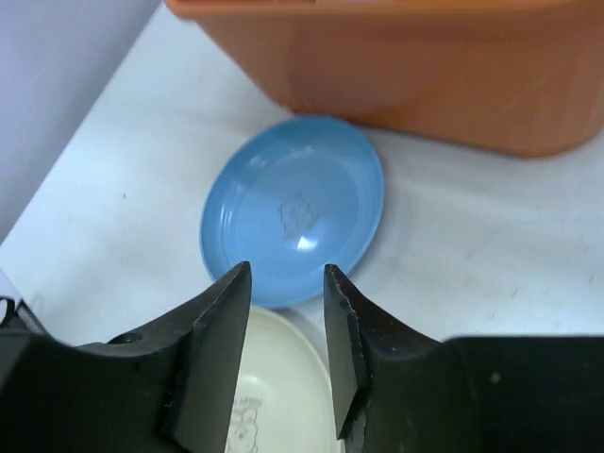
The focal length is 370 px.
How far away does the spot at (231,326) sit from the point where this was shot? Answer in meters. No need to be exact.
0.11 meters
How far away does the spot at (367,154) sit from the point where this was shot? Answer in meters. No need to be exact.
0.34 meters
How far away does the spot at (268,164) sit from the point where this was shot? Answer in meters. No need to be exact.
0.40 meters
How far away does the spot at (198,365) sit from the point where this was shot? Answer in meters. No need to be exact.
0.08 meters
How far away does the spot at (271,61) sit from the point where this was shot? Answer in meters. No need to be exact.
0.32 meters
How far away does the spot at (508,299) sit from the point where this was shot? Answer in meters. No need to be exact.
0.26 meters
